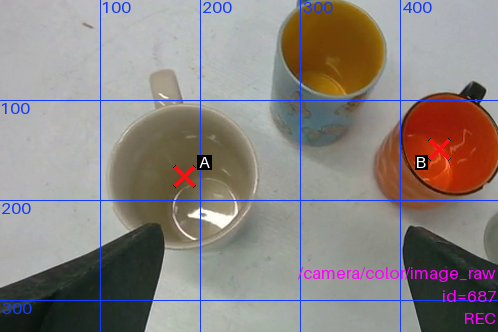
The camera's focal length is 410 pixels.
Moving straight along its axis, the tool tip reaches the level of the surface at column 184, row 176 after 6 inches.
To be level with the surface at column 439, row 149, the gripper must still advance 8 inches.
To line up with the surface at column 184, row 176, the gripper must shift left.
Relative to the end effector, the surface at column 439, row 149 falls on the right.
